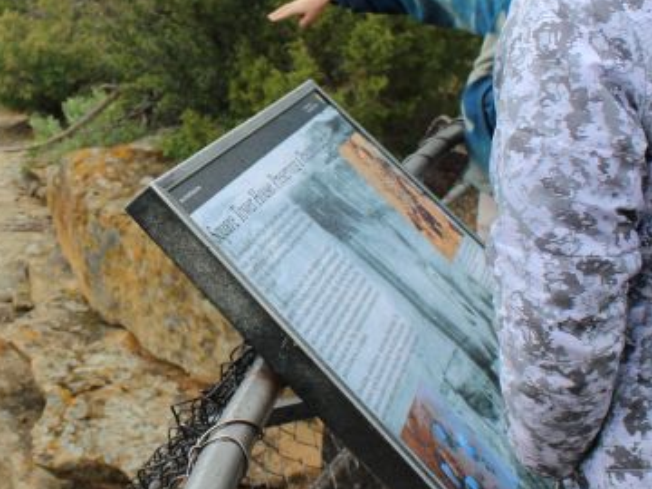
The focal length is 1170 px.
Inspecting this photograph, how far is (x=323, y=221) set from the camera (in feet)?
6.37

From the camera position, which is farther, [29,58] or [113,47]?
[29,58]

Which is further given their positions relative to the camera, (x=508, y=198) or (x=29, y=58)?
(x=29, y=58)

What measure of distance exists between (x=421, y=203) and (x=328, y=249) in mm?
620

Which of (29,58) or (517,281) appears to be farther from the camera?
(29,58)

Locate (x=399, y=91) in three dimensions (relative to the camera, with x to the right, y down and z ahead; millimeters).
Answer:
(376, -812, 6309)

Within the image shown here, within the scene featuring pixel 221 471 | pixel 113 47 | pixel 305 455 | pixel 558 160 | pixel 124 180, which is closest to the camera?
pixel 558 160

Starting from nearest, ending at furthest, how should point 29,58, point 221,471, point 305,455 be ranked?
point 221,471
point 305,455
point 29,58

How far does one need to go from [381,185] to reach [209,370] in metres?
3.12

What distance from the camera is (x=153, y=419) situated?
5.06m

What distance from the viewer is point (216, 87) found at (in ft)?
21.8

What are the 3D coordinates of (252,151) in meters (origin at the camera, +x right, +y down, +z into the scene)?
(-0.12, -0.15, 1.87)

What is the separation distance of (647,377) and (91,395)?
4193 millimetres

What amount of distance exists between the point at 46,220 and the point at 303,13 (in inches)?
214

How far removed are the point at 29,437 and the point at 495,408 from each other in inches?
163

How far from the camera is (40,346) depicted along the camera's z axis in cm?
582

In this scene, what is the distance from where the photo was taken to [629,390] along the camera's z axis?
1346 mm

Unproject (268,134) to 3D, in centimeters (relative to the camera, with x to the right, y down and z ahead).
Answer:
(-10, -18, 197)

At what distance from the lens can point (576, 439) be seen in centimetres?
134

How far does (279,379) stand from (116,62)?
604cm

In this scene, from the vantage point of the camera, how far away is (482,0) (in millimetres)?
2513

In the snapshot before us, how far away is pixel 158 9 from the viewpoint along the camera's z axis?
6.72 m

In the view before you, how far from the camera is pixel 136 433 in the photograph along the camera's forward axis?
16.1 ft
